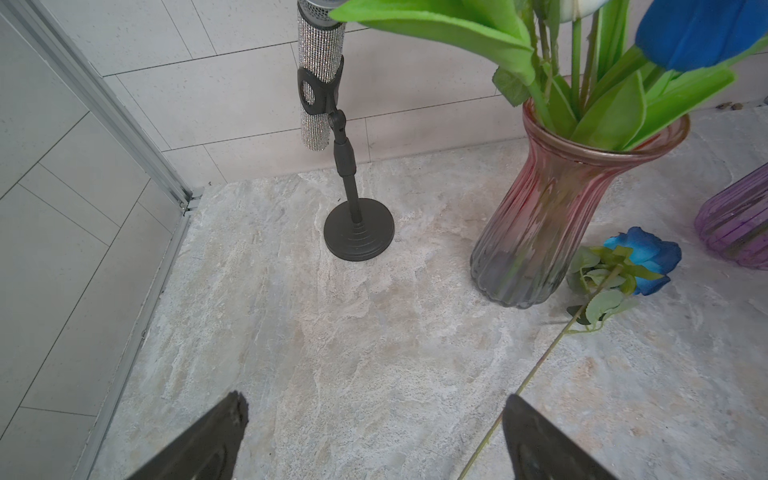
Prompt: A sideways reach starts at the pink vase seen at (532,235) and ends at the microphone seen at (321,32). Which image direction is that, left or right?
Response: left

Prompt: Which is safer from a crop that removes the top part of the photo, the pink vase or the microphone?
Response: the pink vase

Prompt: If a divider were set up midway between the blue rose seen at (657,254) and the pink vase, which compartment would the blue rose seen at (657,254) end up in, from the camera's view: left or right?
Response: right

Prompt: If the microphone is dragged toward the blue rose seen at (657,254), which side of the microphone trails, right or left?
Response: left

